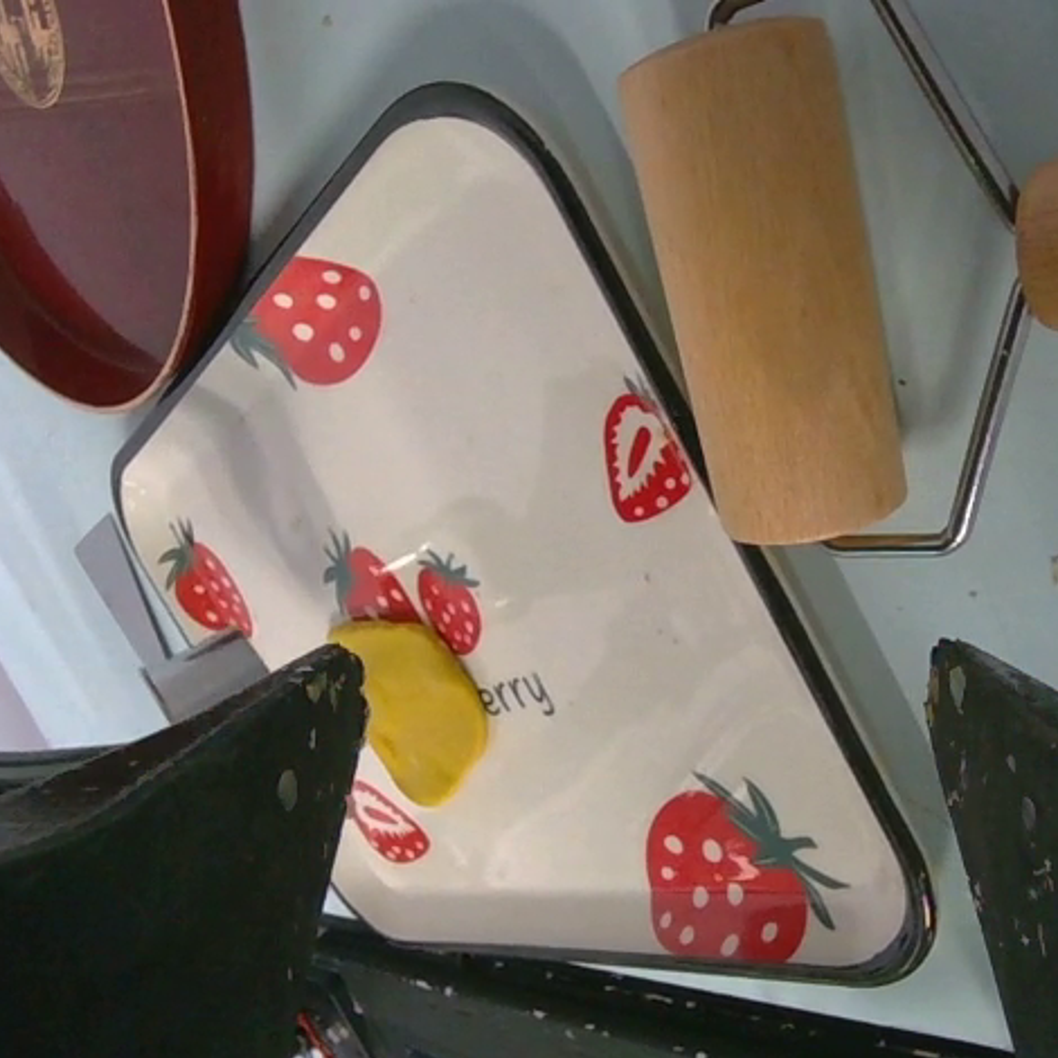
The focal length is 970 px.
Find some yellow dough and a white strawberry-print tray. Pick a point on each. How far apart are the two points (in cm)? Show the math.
Yellow dough: pixel (424, 696), depth: about 36.7 cm
White strawberry-print tray: pixel (410, 460), depth: about 32.1 cm
Gap across the image: about 8.6 cm
Depth gap = 36.7 - 32.1 = 4.6 cm
Distance = sqrt(gap across the image^2 + depth gap^2) = sqrt(8.6^2 + 4.6^2) = 9.8 cm
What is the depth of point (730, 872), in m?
0.31
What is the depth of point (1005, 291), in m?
0.18
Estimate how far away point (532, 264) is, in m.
0.25
